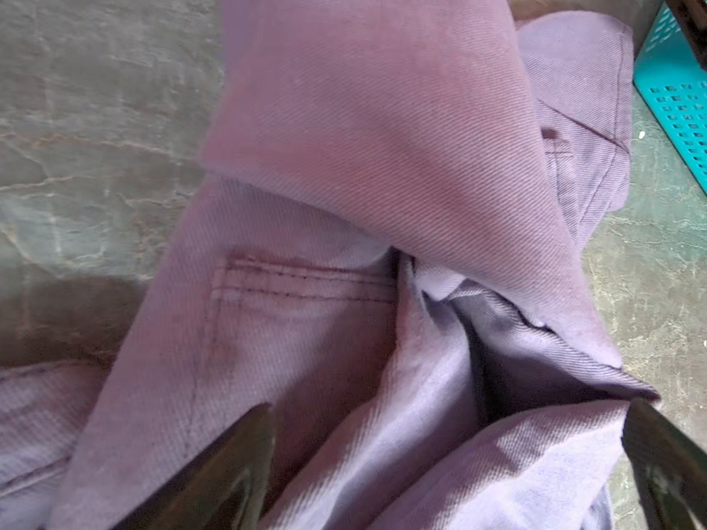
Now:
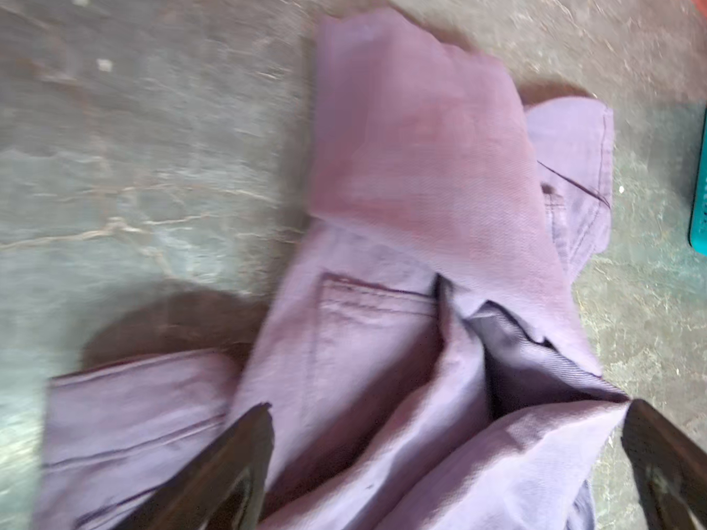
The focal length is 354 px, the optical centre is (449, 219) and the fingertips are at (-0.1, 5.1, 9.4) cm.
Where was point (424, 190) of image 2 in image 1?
[362, 123]
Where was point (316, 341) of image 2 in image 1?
[205, 346]
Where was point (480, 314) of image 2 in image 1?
[462, 293]
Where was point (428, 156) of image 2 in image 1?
[367, 73]
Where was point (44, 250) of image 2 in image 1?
out of view
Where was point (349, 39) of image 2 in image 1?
out of view
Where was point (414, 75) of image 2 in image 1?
out of view
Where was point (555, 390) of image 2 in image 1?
[562, 385]
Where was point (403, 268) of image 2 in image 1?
[339, 237]
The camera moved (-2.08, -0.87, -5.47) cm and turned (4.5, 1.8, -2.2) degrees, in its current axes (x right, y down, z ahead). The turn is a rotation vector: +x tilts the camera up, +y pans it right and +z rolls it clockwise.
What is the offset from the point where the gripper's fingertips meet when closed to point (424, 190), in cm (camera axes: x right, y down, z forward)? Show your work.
Match in image 1: (362, 123)
Lens distortion: small
Without the rotation = (362, 123) rotated by (-4.5, -1.8, 2.2) degrees = (355, 148)
Shift in x = 355 - 424 = -69 px
Pixels from centre = 355 - 449 = -94 px
Depth = (focal length · move right - pixels from centre · move ahead) / shift = (354 · (-2.08) - (-94) · (-5.47)) / (-69) = (-736.32 - 514.18) / (-69) = -1250.5 / (-69) = 18.1 cm
Right of the camera = (x - centre x) · depth / focal length = (424 - 449) · 18.1 / 354 = -1.3 cm
Down from the camera = (y - centre y) · depth / focal length = (190 - 219) · 18.1 / 354 = -1.5 cm
Offset = (right, down, depth) - fingertips = (-1.3, -1.5, 18.1) - (-0.1, 5.1, 9.4) = (-1.2, -6.6, 8.7) cm
Would closing now pinch that exact spot? no
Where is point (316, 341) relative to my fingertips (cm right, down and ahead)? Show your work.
Match in image 1: (205, 346)
Lens distortion: small
Without the rotation = (205, 346) rotated by (-4.5, -1.8, 2.2) degrees = (175, 371)
Shift in x = 175 - 316 = -141 px
Pixels from centre = 175 - 449 = -274 px
Depth = (focal length · move right - pixels from centre · move ahead) / shift = (354 · (-2.08) - (-274) · (-5.47)) / (-141) = (-736.32 - 1498.78) / (-141) = -2235.1 / (-141) = 15.9 cm
Right of the camera ≈ -6.0 cm
Down from the camera ≈ 5.1 cm
Offset = (right, down, depth) - fingertips = (-6.0, 5.1, 15.9) - (-0.1, 5.1, 9.4) = (-5.9, 0.0, 6.5) cm
Would closing now pinch that exact spot? no
